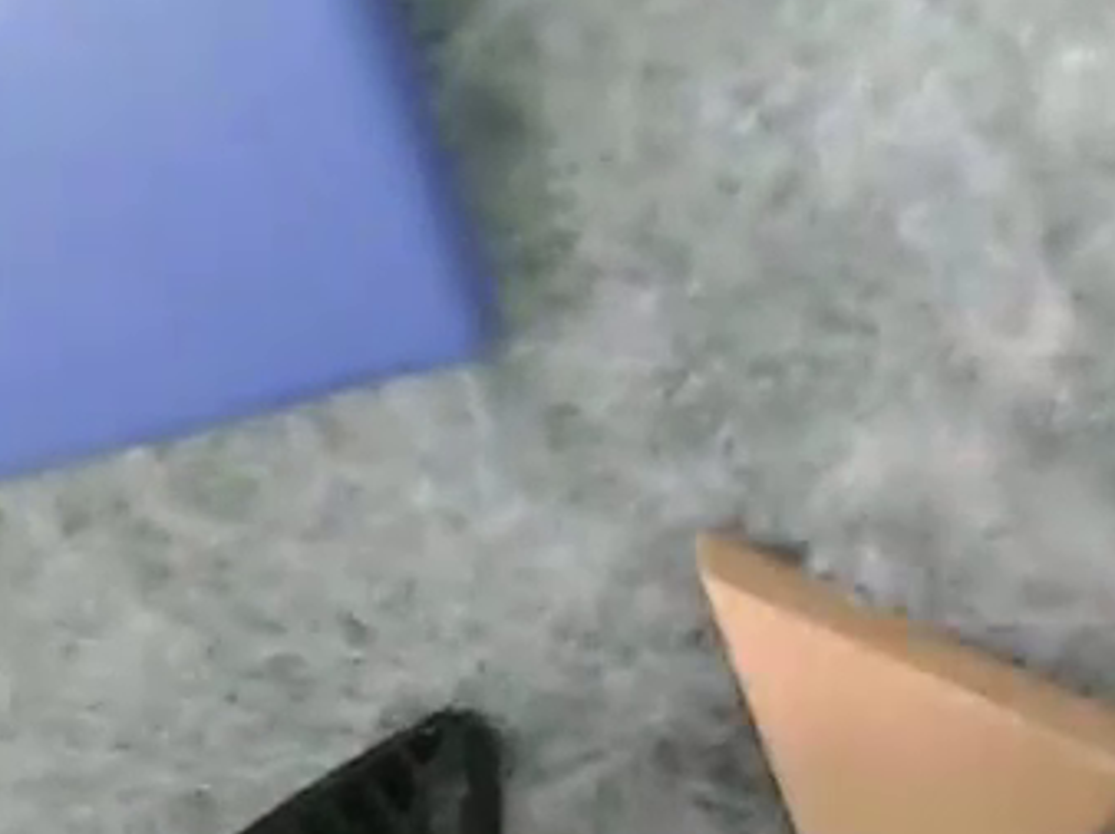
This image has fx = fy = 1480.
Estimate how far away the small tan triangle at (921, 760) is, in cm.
10.6
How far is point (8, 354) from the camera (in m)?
0.093
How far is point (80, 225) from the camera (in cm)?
8.9
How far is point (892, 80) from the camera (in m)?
0.093
